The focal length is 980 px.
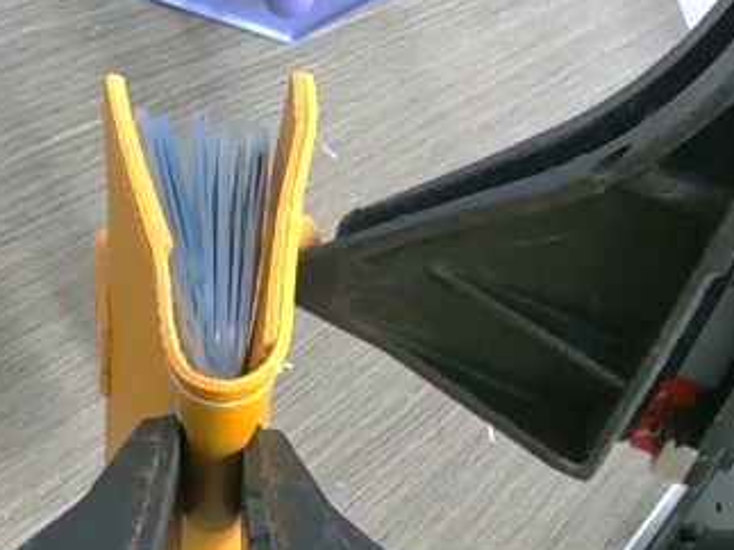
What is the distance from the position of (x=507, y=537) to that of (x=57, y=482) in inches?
8.86

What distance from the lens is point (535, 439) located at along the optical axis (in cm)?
21.4

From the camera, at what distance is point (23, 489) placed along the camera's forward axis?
0.28m

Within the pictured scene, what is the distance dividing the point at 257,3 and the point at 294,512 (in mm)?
300

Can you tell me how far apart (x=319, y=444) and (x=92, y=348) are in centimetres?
10.3

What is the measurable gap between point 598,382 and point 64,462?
0.17 metres

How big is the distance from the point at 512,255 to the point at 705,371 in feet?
0.14

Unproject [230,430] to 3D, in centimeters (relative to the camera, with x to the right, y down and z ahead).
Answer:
(-1.9, 2.2, 13.5)

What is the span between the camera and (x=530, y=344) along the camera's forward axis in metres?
0.21

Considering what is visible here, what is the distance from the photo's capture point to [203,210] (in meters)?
0.15

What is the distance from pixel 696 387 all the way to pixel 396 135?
25.9 cm

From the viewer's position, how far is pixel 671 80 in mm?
226

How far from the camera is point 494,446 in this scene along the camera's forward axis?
1.472 ft

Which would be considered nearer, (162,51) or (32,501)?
(32,501)

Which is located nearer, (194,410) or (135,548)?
(135,548)

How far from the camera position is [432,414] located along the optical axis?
1.385 feet

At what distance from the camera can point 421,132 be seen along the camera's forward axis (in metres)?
0.46

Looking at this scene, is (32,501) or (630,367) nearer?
(630,367)

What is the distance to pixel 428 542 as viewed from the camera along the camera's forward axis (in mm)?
403

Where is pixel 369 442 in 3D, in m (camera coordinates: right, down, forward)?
(0.000, 0.066, 0.391)

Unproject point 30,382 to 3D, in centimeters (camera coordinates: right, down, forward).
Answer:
(-10.3, 3.3, 28.7)

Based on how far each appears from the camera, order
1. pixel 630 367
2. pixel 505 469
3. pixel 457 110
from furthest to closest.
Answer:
1. pixel 457 110
2. pixel 505 469
3. pixel 630 367

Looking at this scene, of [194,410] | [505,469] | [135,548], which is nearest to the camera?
[135,548]
